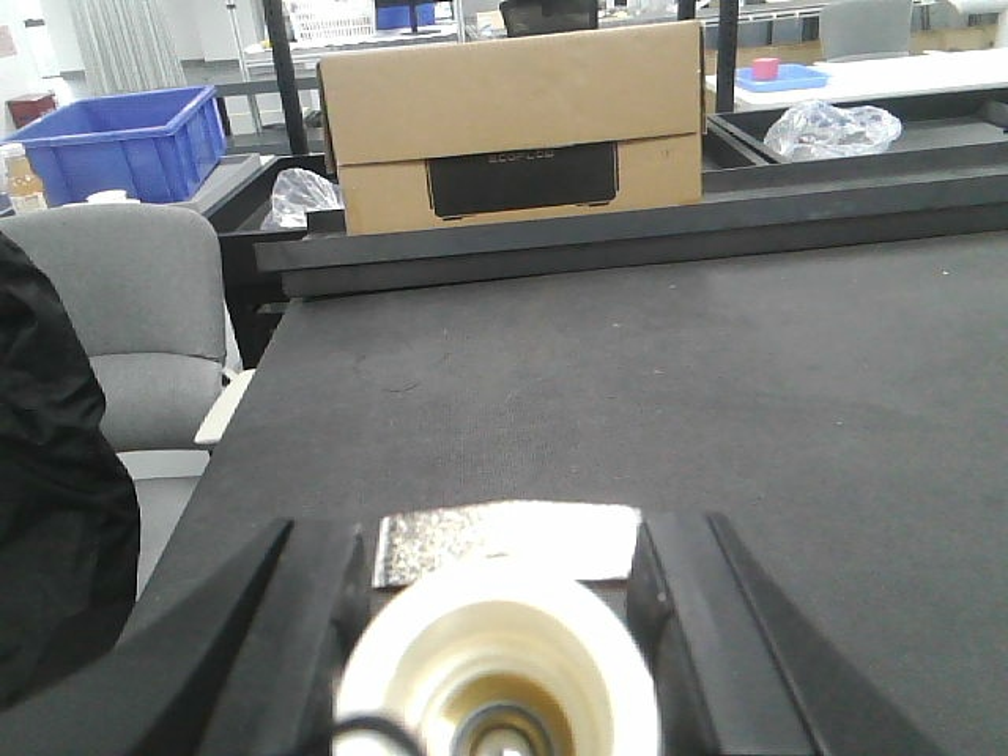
Along the camera's viewing axis, the cardboard box is 0.96 m out.
Comparing the grey chair with the crumpled plastic bag, the object at greater depth is the crumpled plastic bag.
Between the blue crate and the belt, the one that lies farther from the camera is the blue crate.
